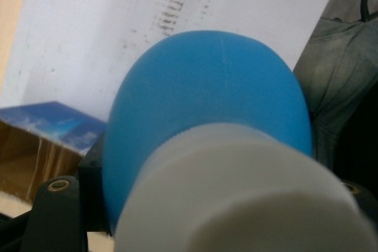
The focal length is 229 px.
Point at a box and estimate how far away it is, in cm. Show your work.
Position in the image: (28, 146)
Opposite edges: (10, 194), (51, 102)
Size in pixels = √((51 - 10)² + (194 - 102)²) = 101 px
True size ≈ 16.7 cm
Distance from the camera = focal length × true size / size in pixels = 229 × 16.7 / 101 = 37.9 cm
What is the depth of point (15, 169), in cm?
36.2
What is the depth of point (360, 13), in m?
0.862
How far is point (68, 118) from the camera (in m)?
0.383
